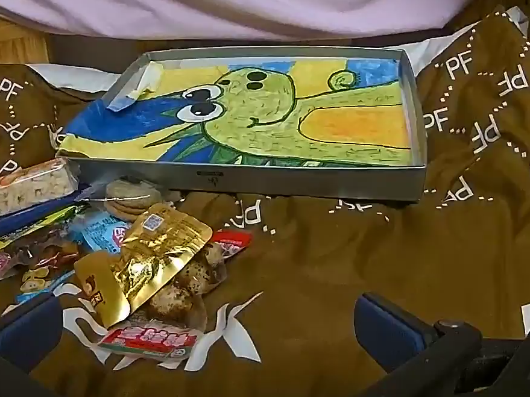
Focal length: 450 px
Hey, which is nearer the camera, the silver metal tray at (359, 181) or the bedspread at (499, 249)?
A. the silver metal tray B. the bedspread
B
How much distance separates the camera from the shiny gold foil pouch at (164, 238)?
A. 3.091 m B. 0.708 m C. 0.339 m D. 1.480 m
C
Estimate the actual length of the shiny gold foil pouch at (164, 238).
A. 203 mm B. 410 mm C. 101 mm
C
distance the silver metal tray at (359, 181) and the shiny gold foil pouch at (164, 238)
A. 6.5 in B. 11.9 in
A
